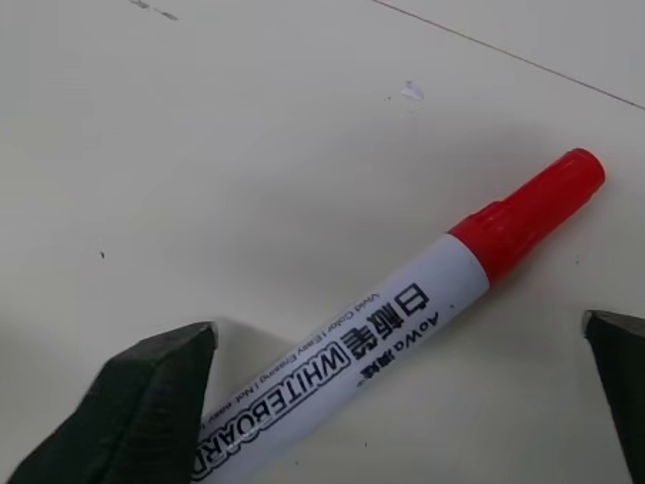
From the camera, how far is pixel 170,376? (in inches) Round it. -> 3 in
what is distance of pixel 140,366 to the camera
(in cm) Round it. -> 7 cm
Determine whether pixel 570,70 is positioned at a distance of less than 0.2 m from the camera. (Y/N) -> Y
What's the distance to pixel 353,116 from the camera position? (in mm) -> 126 mm
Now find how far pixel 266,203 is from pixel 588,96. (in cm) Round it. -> 8 cm
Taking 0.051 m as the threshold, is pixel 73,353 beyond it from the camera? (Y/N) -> Y
